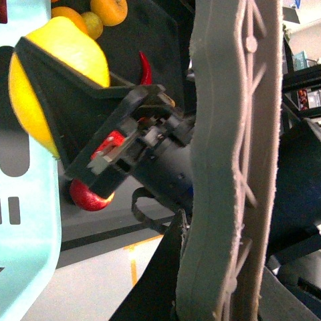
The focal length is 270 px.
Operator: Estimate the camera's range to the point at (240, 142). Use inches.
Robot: Somewhere near 2.4 in.
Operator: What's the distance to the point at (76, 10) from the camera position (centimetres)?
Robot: 57.8 cm from the camera.
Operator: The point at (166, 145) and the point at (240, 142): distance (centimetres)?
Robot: It comes to 9.1 cm.
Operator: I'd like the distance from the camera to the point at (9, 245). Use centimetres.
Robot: Roughly 23.2 cm from the viewpoint.
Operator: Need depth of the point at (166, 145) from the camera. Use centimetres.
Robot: That's 14.9 cm.
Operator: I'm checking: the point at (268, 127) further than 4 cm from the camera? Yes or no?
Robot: Yes
